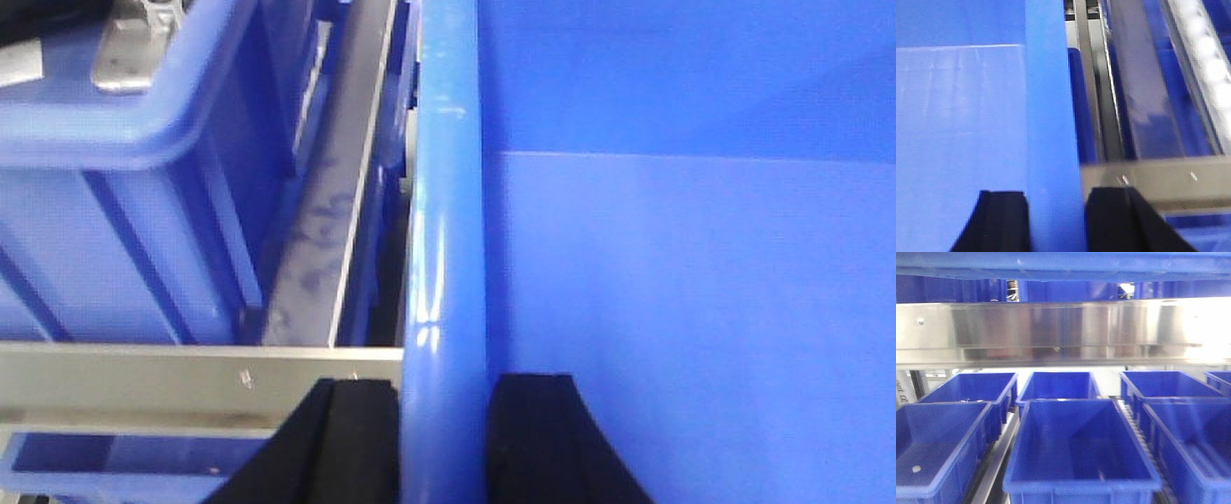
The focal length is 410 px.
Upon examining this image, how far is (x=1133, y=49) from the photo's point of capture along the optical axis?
41.0 centimetres

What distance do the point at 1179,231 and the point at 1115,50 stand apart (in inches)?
7.02

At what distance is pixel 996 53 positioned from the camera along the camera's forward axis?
0.336 meters

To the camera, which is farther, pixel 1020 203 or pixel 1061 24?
pixel 1061 24

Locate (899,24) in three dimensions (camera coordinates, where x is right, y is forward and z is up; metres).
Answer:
(-0.122, 0.303, 0.076)

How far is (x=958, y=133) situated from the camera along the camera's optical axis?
0.969ft

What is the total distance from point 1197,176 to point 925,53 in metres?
0.235

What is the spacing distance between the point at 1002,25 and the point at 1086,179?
0.135 m

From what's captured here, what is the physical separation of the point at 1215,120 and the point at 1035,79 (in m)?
0.298

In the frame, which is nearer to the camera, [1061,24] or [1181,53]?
[1061,24]

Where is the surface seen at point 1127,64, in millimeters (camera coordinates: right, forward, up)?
(61, 394, 59)

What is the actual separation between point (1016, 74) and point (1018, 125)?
4.9 centimetres

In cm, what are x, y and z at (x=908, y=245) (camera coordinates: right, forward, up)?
(-9.1, 24.7, -7.0)

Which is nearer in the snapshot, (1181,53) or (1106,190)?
(1106,190)

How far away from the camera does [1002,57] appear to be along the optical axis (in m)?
0.337

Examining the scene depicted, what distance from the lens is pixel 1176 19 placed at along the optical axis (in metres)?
0.495

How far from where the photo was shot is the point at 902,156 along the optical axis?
28.6 centimetres

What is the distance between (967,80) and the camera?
0.320m

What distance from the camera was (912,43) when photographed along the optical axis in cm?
32.1

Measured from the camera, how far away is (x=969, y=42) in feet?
1.062

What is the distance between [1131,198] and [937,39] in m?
0.251

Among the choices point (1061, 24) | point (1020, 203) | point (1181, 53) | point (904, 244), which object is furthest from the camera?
point (1181, 53)

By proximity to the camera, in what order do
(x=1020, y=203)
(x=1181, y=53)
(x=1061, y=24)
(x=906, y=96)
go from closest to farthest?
(x=1020, y=203) < (x=1061, y=24) < (x=906, y=96) < (x=1181, y=53)
